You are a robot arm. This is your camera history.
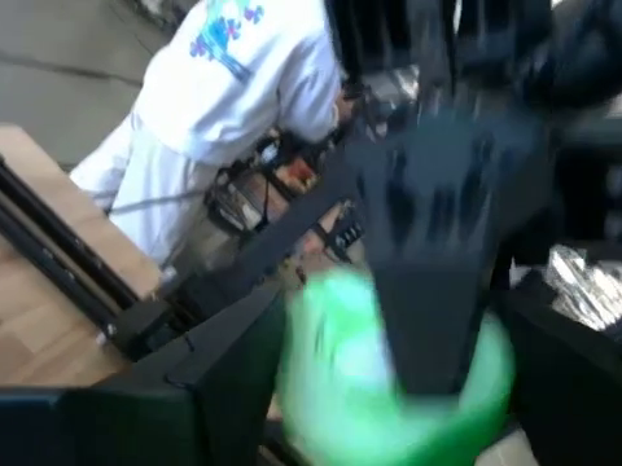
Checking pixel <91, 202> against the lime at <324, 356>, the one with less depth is the lime at <324, 356>.
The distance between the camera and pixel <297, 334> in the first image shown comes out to 0.10 metres.
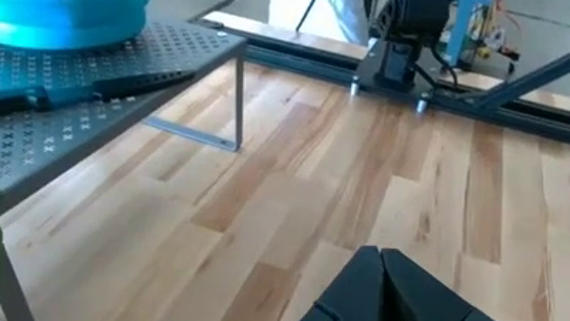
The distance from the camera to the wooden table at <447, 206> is 0.50 metres.
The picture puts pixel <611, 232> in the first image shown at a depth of 0.14 metres.
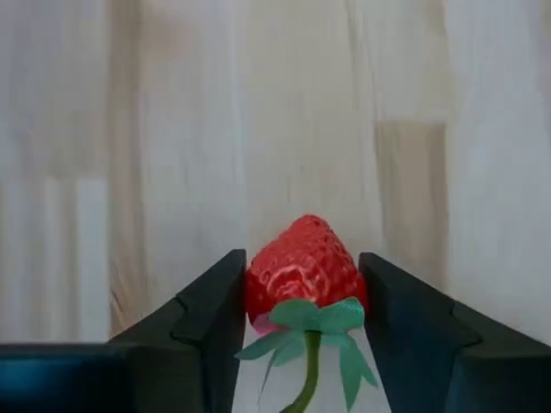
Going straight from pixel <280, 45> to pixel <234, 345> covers 0.10 metres.
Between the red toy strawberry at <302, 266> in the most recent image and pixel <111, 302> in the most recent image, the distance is 0.06 metres.
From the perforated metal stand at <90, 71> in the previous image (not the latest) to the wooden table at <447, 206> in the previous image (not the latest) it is 0.38 metres.
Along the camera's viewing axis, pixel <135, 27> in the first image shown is 4.65 metres out.
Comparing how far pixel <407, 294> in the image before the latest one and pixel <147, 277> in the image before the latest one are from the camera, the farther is pixel <147, 277> in the image before the latest one.
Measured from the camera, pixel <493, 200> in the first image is 0.10 metres away.
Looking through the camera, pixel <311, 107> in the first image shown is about 0.83 metres away.
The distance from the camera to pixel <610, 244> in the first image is 0.15 metres.
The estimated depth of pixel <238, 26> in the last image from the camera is 0.13 metres.
